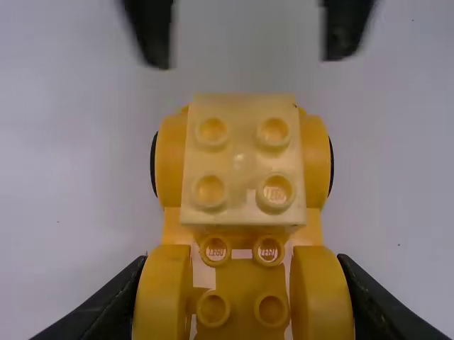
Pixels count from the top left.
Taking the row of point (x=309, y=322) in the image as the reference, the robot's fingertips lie above it.
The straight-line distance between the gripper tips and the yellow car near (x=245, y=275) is 0.6 in.
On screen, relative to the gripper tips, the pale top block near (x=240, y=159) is higher.
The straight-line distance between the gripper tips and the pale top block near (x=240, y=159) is 1.7 in.
